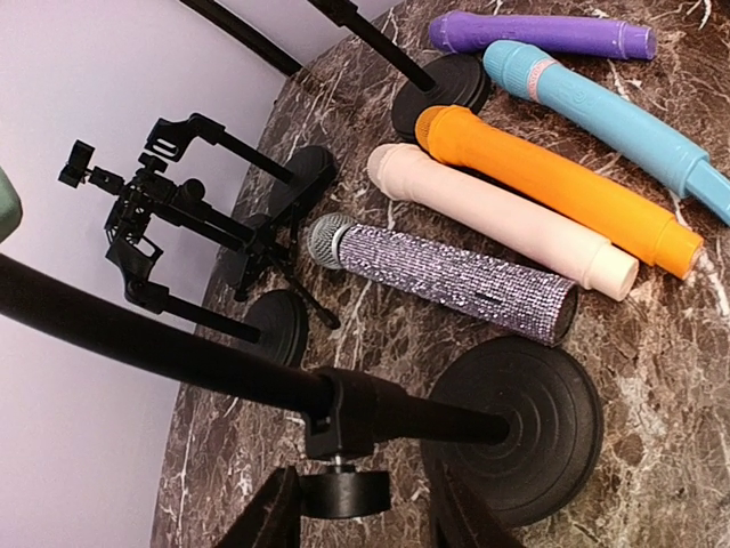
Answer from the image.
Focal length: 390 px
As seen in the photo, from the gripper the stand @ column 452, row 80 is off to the right.
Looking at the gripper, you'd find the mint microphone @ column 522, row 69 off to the right in this shot.
